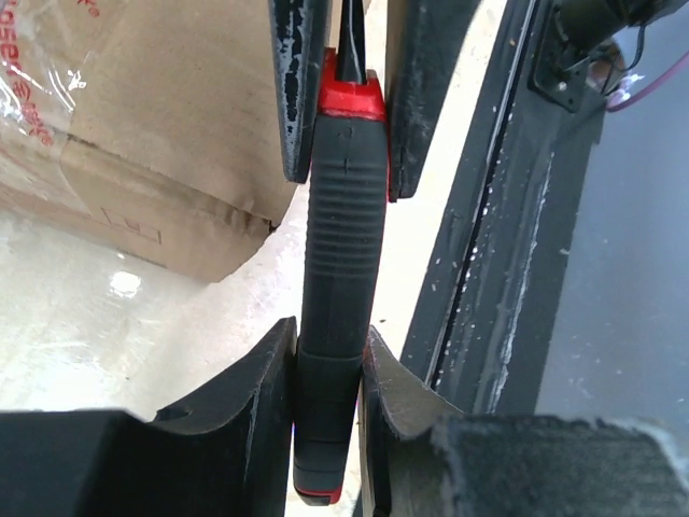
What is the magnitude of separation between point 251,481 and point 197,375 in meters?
0.246

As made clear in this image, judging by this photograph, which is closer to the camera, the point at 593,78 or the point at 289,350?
the point at 289,350

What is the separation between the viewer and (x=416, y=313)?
37.1 cm

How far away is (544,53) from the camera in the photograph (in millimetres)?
459

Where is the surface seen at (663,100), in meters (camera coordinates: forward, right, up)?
(0.545, 0.410, 0.212)

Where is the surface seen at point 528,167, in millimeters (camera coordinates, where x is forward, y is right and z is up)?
(440, 186, 99)

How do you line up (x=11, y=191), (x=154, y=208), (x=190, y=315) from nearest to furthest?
(x=154, y=208)
(x=11, y=191)
(x=190, y=315)

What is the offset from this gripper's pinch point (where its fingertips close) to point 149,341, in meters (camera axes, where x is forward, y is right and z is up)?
(0.139, -0.131, -0.031)

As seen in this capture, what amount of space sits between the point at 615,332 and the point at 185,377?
17.13 inches

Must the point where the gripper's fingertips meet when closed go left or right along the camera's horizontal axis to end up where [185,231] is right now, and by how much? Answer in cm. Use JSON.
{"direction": "left", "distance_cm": 5.2}

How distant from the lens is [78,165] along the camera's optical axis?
0.123m

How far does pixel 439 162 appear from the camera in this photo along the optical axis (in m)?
0.402

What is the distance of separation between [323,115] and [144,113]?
0.075 m

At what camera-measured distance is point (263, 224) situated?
139mm

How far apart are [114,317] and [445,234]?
279 millimetres

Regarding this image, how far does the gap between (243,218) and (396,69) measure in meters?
0.080

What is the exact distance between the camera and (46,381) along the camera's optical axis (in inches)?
10.29

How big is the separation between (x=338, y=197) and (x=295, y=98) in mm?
22

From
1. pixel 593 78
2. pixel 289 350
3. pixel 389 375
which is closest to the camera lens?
pixel 389 375

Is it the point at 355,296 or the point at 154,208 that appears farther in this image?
the point at 154,208

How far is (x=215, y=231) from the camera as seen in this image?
0.142 meters

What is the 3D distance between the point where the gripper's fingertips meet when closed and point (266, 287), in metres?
0.184

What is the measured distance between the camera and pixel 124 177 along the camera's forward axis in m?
0.126

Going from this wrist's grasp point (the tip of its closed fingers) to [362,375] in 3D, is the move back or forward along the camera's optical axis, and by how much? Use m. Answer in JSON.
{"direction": "back", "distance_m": 0.041}

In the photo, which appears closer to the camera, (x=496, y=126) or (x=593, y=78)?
(x=496, y=126)

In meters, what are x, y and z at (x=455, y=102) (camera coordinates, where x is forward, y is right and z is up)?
(0.419, 0.105, 0.160)

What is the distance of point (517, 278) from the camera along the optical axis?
16.29 inches
